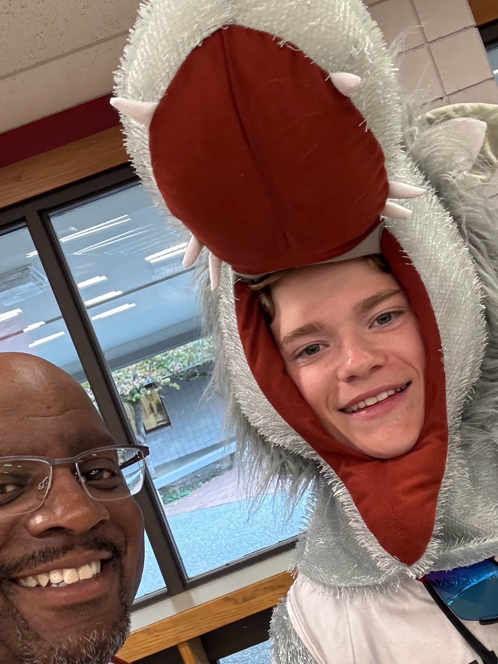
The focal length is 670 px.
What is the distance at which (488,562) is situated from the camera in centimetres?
80

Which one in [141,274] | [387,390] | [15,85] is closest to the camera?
[387,390]

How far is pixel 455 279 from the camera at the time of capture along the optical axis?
0.81 metres

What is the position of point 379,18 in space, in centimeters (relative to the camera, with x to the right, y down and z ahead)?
(47, -113, 248)

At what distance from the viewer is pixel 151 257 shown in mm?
2934

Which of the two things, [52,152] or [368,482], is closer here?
[368,482]

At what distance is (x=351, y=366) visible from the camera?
0.79m

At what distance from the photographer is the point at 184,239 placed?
2.93ft

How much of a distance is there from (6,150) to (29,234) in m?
0.35

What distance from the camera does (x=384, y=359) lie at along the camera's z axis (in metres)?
0.80

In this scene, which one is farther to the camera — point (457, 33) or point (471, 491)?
point (457, 33)

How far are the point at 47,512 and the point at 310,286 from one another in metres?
0.42

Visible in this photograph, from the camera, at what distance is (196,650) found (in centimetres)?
244

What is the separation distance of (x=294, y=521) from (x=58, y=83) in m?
1.91

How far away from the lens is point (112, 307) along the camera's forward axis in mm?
2893

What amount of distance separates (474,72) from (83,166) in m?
1.53

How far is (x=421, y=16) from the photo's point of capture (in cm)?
248

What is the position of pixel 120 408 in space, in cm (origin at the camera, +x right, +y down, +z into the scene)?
(-53, 31, 277)

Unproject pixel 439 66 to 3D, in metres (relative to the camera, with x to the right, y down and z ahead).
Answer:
(0.69, -0.96, 2.46)

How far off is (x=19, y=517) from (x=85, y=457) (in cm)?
11

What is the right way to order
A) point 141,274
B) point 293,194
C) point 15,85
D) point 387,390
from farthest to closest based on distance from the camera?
point 141,274 > point 15,85 > point 387,390 > point 293,194

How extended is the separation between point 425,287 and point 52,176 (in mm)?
2284

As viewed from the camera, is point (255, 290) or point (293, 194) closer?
point (293, 194)
